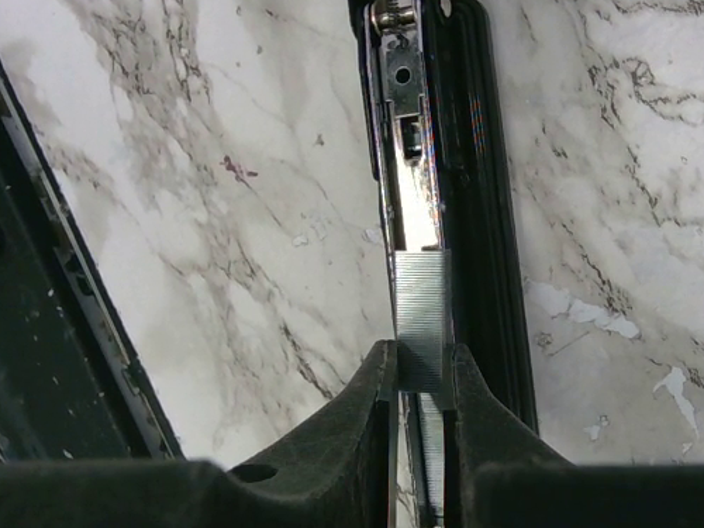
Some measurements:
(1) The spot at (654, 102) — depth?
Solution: 15.3 cm
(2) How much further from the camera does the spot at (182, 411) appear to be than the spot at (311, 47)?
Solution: 4.3 cm
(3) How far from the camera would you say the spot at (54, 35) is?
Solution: 24.6 cm
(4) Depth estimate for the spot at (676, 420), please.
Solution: 16.0 cm
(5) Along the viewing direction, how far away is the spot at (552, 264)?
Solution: 17.1 cm
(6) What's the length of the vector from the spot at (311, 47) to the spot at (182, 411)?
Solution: 14.1 cm
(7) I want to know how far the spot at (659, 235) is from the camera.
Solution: 15.7 cm
